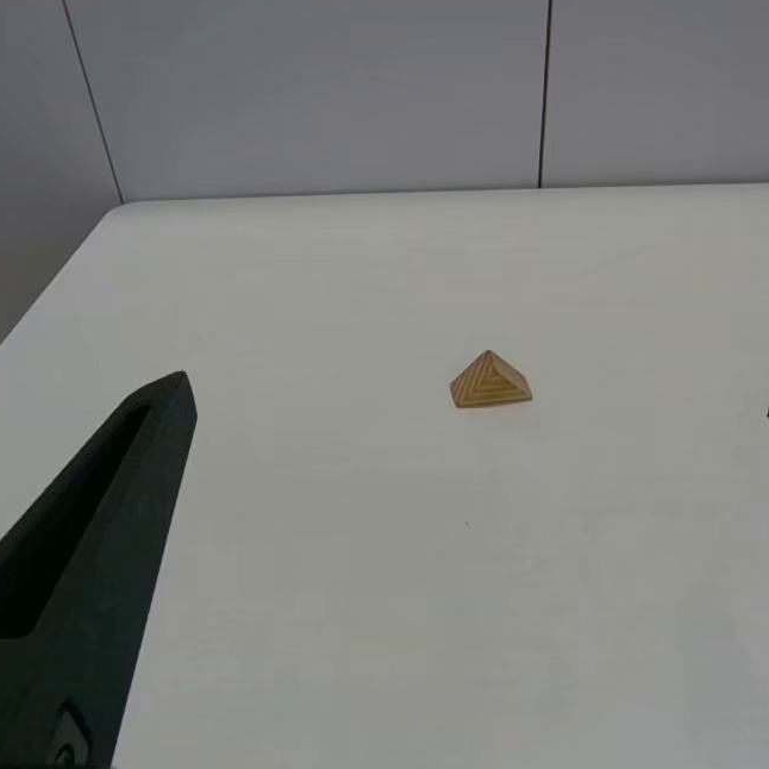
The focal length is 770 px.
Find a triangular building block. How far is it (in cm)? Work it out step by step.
Position in the image: (489, 379)
Edge pixels: (450, 383), (522, 374)
Size in pixels = sqrt((522 - 450)^2 + (383 - 374)^2) = 73 px
Physical size: about 4.4 cm
Depth = focal length * physical size / size in pixels = 770 * 4.4 / 73 = 46.4 cm
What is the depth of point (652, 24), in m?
0.63
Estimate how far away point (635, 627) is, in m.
0.34
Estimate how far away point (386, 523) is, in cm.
39.3
